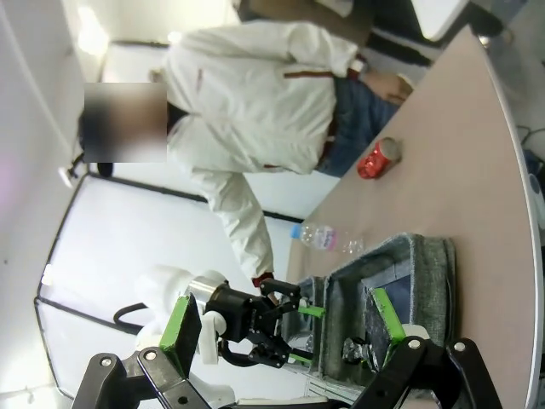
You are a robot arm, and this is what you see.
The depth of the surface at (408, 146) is 22.3 inches.
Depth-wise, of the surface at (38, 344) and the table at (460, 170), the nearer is the table at (460, 170).
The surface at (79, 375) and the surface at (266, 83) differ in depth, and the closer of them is the surface at (266, 83).
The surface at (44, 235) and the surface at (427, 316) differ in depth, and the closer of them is the surface at (427, 316).
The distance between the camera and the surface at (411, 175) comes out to 21.1 inches.
